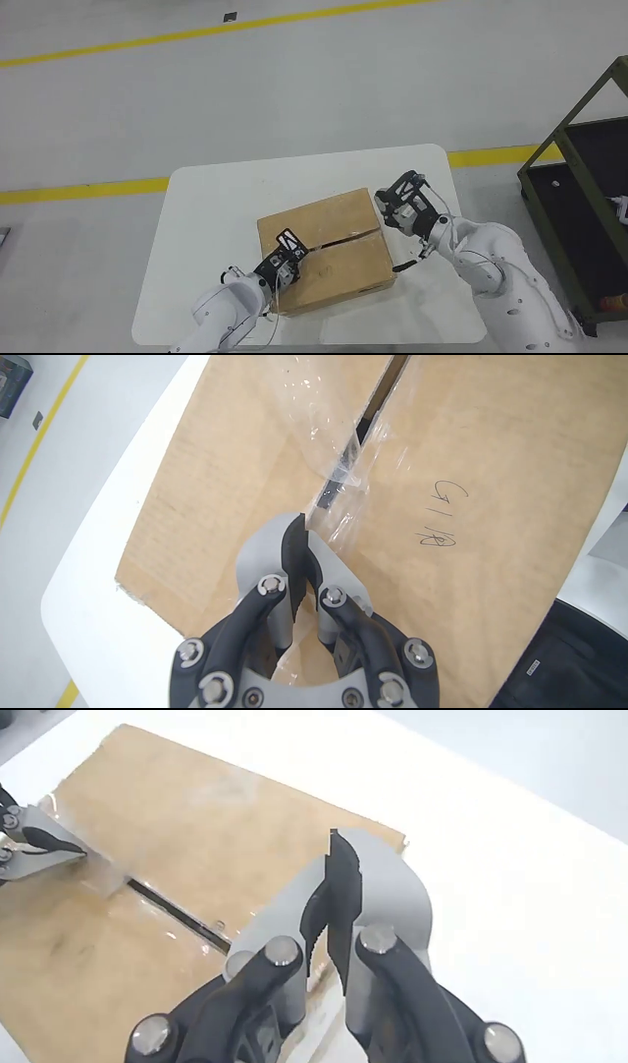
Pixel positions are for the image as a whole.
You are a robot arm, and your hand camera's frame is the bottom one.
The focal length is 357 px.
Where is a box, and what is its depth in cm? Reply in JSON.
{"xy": [170, 827], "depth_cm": 27.6}
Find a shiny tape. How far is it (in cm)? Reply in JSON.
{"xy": [107, 880], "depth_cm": 26.3}
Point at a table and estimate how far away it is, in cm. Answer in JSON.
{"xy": [540, 925], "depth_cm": 34.9}
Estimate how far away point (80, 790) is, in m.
0.31
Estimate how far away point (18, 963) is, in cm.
24.3
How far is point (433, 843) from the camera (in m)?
0.41
